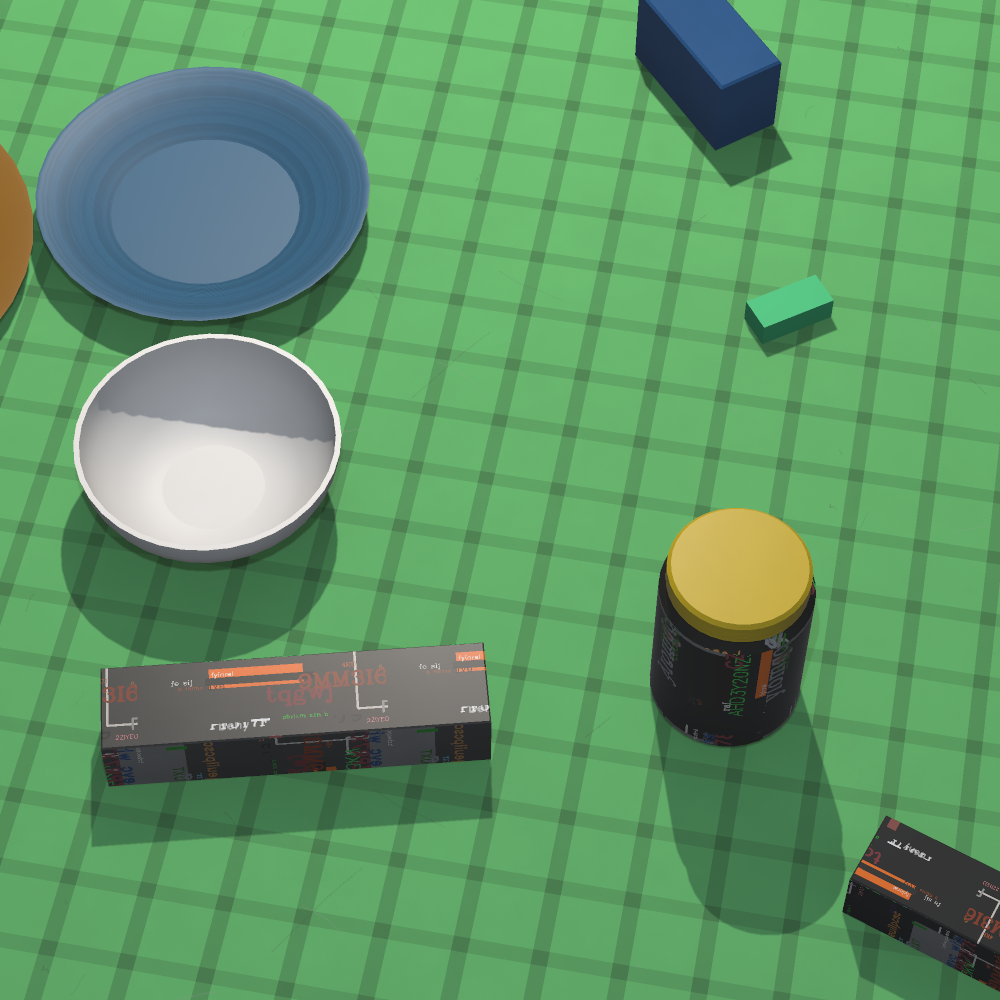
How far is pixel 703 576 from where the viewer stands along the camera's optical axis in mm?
1431

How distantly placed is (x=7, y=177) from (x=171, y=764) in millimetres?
414

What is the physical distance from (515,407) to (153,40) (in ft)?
1.167

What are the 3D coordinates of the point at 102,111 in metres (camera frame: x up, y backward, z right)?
(0.230, -1.730, -0.235)

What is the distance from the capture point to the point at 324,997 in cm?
142.8

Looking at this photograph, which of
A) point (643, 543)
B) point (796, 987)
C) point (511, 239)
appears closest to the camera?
point (796, 987)

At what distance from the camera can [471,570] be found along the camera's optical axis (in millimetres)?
1570

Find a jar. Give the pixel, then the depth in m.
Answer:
(732, 627), 1.416 m

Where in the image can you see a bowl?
[207,447]

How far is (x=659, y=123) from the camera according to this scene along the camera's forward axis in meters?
1.754

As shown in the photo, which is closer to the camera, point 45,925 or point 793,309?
point 45,925

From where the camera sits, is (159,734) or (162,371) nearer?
(159,734)

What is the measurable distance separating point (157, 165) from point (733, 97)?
34.2 cm

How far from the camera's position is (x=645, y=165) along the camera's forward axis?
1.735 m

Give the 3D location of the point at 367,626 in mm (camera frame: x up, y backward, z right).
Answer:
(-67, -1550, -70)

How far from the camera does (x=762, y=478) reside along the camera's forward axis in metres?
1.606

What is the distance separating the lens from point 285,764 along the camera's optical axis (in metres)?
1.490

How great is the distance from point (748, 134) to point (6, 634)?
54.0cm

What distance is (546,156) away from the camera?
1.739 metres
